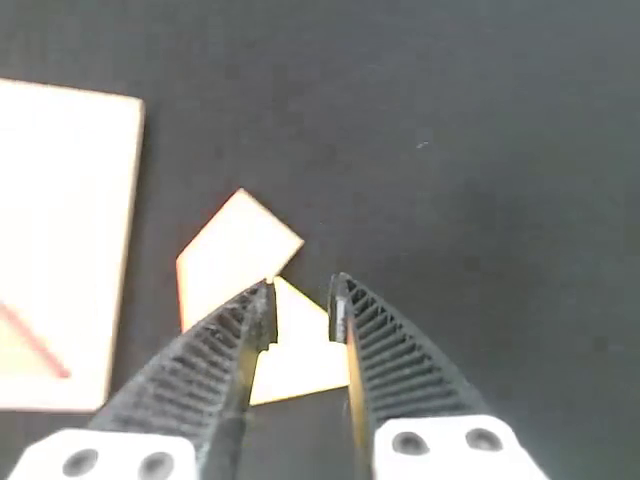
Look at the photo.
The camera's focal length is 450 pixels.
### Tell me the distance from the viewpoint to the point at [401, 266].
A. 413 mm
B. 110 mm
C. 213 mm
C.

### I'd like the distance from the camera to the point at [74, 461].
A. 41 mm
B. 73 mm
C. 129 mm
B.

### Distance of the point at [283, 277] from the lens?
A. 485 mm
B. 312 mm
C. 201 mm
C.

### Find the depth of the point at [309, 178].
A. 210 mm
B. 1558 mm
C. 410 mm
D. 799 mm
A.

